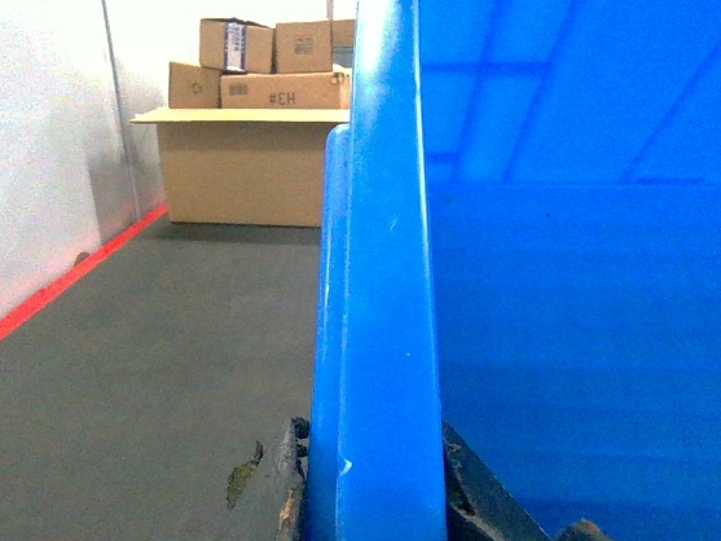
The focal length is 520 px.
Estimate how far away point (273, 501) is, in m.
0.07
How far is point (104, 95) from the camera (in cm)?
107.5
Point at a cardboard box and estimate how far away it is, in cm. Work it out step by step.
Position in the image: (193, 84)
Edges: (168, 85), (219, 87)
Apparent size = √((219 - 168)² + (87 - 85)²) = 51 px
Actual size ≈ 11.2 cm
Distance = focal length · actual size / apparent size = 520 · 11.2 / 51 = 114.2 cm
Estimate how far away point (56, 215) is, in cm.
93.5
